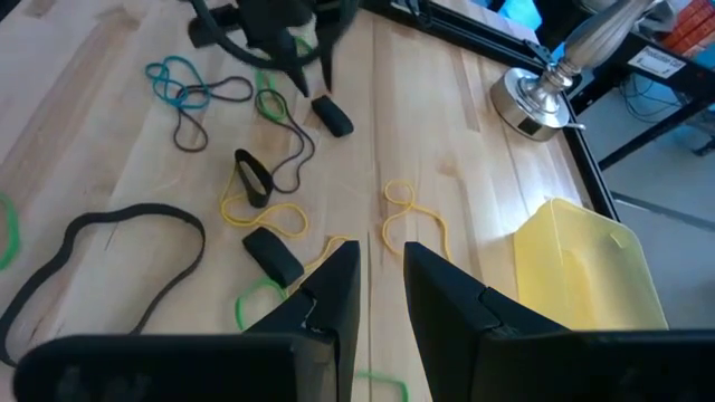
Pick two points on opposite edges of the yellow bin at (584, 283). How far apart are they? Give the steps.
Actual span: about 14.1 cm
Edge pixels: (516, 265), (645, 263)
Span in pixels = sqrt((645 - 516)^2 + (265 - 263)^2) = 129 px
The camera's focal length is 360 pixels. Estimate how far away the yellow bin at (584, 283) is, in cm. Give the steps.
Distance from the camera = focal length * actual span / span in pixels = 360 * 14.1 / 129 = 39.3 cm
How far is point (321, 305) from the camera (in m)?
0.068
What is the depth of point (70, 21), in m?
0.354
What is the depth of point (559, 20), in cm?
106.1
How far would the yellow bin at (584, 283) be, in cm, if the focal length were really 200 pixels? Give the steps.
Distance from the camera = focal length * actual span / span in pixels = 200 * 14.1 / 129 = 21.9 cm
